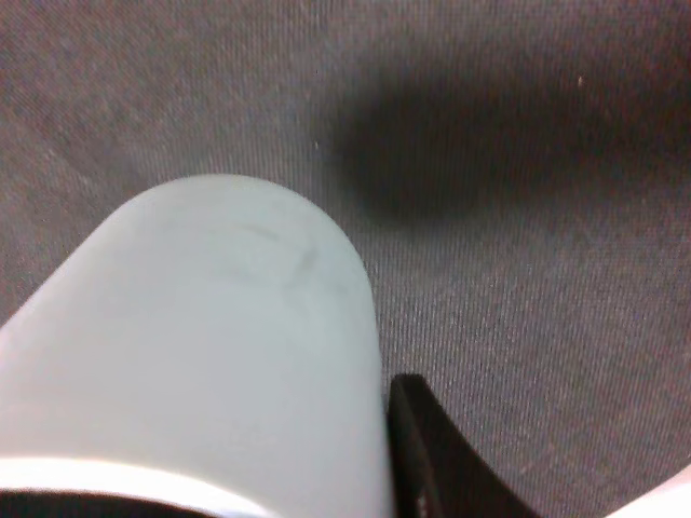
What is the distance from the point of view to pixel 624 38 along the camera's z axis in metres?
0.228

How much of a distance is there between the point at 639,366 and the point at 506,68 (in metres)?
0.137

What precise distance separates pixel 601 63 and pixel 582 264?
0.252 feet

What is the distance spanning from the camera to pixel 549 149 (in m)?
0.244

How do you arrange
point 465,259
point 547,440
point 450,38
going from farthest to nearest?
point 547,440 → point 465,259 → point 450,38

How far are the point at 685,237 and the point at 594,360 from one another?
6.1 cm

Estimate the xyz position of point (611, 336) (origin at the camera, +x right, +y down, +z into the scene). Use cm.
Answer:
(11.0, 3.3, 27.2)

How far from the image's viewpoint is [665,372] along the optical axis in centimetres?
27.7

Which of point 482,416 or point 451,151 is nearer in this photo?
point 451,151

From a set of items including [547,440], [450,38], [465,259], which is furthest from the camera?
[547,440]

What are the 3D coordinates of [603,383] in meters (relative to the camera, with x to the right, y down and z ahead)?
(0.109, 0.054, 0.280)

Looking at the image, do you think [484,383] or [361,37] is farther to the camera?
[484,383]

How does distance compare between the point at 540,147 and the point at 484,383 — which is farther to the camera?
the point at 484,383

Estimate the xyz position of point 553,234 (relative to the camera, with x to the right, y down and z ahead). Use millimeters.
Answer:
(81, -8, 256)

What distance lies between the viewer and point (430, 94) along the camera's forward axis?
0.237 meters

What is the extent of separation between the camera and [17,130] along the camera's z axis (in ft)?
0.814

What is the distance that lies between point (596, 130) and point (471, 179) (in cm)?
4.7

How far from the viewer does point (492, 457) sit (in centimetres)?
29.7

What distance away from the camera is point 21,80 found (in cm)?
24.1

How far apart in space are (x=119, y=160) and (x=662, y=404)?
0.245 metres

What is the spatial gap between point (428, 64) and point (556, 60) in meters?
0.045

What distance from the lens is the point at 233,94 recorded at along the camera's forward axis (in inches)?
9.44

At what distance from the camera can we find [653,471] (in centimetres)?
29.6
